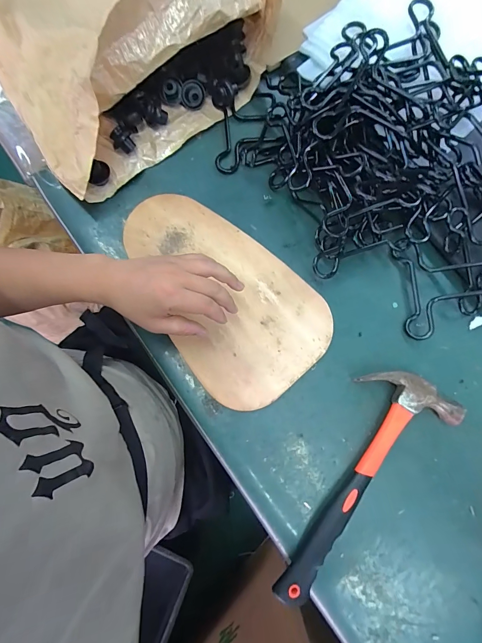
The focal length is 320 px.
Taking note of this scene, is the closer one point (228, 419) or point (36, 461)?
point (36, 461)

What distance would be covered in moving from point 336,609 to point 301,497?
13.9 centimetres

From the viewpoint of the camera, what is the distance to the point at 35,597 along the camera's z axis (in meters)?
0.17

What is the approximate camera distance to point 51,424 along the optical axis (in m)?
0.26

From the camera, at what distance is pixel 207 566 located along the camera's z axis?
1.07 meters

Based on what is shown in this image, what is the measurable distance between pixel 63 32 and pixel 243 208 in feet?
1.29

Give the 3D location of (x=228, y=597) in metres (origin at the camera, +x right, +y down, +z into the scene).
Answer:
(-0.040, 0.864, 1.017)

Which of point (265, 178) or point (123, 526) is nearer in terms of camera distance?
point (123, 526)

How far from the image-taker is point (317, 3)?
2.645 ft

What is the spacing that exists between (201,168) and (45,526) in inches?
19.98

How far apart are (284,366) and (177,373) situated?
0.502ft

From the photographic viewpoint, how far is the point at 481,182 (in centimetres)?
45.3

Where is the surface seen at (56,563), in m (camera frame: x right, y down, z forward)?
(-0.109, 0.142, 0.191)

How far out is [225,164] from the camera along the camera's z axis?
0.53m

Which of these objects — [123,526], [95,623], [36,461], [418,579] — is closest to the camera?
[95,623]

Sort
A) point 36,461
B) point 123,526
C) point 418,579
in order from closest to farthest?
point 36,461, point 123,526, point 418,579

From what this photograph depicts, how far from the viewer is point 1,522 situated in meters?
0.18

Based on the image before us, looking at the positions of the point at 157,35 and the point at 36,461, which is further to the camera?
the point at 157,35

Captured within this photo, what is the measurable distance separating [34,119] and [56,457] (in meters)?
0.52

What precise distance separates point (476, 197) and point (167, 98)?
0.51m

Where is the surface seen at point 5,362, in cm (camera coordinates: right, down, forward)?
(-19.1, 3.3, 26.3)

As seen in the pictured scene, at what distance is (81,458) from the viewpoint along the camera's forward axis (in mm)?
258

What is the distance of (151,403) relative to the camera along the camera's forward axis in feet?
1.49
